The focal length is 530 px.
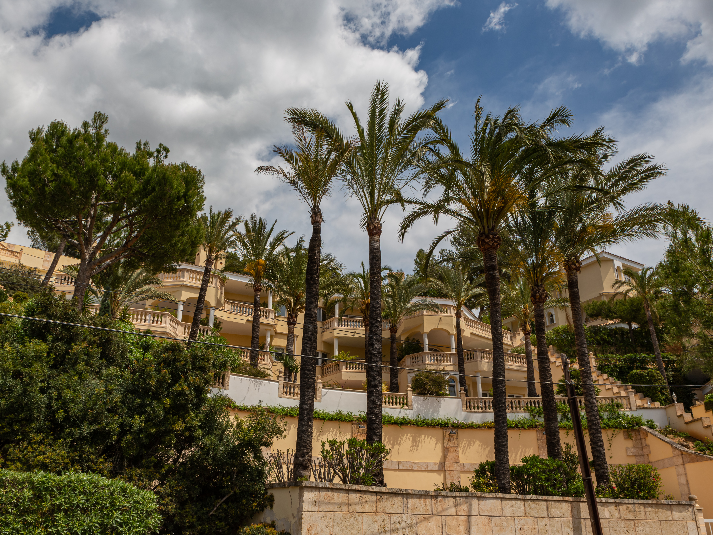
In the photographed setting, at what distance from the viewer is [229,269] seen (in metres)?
31.1

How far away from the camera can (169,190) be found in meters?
21.6

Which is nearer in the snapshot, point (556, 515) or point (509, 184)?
point (556, 515)

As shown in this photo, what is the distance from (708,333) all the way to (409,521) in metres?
11.2

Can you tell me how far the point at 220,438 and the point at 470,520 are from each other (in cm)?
643

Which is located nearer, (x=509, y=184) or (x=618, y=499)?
(x=618, y=499)

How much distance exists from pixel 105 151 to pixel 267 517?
15490 millimetres

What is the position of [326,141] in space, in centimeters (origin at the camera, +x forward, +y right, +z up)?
(1655, -95, 397)

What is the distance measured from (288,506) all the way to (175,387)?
4.12m

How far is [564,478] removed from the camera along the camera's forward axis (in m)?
14.9

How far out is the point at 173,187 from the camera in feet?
71.1

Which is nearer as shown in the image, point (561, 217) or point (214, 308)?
point (561, 217)

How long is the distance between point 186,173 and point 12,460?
44.7 ft

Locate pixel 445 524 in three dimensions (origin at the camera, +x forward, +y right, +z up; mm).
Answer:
(11876, 1999, -5785)

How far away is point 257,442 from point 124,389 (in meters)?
3.73

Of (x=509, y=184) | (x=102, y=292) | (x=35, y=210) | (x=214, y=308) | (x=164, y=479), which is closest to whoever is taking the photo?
(x=164, y=479)

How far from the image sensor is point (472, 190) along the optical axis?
1634 centimetres

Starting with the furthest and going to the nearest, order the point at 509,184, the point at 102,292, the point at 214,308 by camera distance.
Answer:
the point at 214,308
the point at 102,292
the point at 509,184

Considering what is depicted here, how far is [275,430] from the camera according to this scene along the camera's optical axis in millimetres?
14070

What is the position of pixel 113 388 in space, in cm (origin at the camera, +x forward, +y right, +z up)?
(1364, -634, -316)

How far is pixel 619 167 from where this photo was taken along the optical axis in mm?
19102

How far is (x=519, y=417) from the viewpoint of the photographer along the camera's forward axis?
75.7 feet

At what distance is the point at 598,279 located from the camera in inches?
1849
